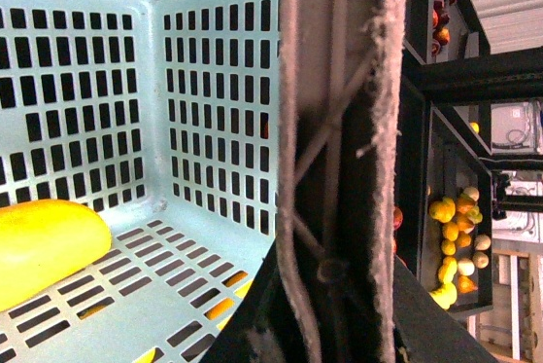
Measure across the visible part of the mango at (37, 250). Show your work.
Physical span ≈ 6.0 cm
Opposite edges: (26, 201), (46, 288)
Span in pixels = √((46 - 26)² + (288 - 201)²) = 89 px
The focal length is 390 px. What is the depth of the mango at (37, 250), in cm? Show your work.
Distance from the camera = focal length × physical span / span in pixels = 390 × 6.0 / 89 = 26.3 cm
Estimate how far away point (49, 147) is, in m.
0.295
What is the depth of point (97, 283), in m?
0.280
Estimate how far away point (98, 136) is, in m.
0.324
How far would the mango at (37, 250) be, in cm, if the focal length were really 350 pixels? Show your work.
Distance from the camera = focal length × physical span / span in pixels = 350 × 6.0 / 89 = 23.6 cm
